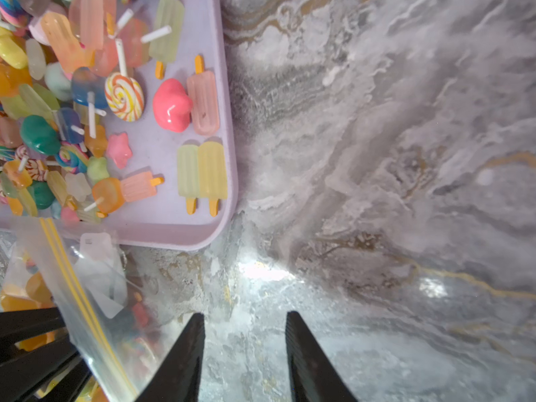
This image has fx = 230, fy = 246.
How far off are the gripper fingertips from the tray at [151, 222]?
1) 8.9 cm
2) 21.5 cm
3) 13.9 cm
1
